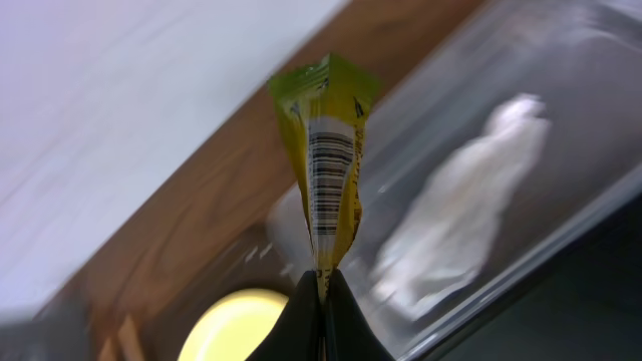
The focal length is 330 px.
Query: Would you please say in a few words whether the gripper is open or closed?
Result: Closed, or nearly so
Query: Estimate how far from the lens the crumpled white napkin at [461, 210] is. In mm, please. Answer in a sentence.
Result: The camera is 264mm from the crumpled white napkin at [461, 210].
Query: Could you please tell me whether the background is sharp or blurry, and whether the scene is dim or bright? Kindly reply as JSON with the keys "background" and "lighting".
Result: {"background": "blurry", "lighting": "dim"}
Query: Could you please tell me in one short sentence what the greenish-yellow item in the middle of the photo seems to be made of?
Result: It seems to be made of thin, soft fabric.
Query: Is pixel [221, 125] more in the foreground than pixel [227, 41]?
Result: nope
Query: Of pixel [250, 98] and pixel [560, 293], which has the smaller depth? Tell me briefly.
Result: Pixel [560, 293], it seems.
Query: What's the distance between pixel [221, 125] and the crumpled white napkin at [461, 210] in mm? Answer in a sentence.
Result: It comes to 314mm.
